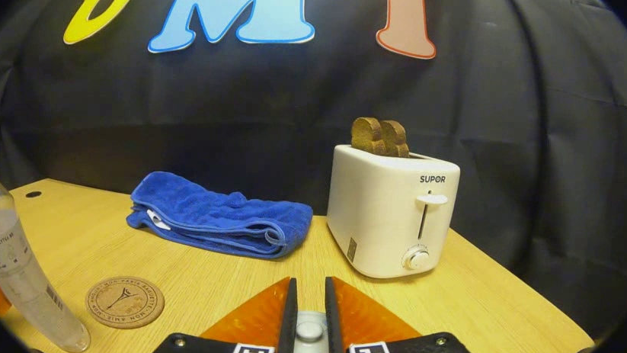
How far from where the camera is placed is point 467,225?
1.599 ft

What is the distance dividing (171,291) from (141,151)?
37.8cm

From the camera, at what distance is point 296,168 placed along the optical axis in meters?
0.48

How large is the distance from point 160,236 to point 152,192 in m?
0.13

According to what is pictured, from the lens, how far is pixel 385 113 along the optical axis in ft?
1.52

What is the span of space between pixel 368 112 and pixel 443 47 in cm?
27.9

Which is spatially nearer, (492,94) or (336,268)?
(336,268)

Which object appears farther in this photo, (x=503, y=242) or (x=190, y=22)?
(x=503, y=242)

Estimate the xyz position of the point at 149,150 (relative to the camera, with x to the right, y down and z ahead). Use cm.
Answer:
(-35.1, -6.4, 43.5)

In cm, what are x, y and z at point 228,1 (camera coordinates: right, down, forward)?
(-17.3, -41.5, 35.7)

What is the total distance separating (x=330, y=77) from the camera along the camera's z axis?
1.412 feet

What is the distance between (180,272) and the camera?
24.5 cm

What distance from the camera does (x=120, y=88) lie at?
1.252 ft

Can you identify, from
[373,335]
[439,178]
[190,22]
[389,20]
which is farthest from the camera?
[389,20]

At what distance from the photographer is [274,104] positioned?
1.427 ft

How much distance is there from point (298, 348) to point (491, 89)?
638 mm

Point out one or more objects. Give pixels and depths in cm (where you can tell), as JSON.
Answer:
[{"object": "round cork coaster", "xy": [125, 302], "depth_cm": 15.5}, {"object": "bottle", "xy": [10, 247]}, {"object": "white toaster", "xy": [392, 210], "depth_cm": 24.9}, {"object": "folded blue towel", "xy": [219, 215], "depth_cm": 37.9}]

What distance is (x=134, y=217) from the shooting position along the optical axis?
1.114 feet
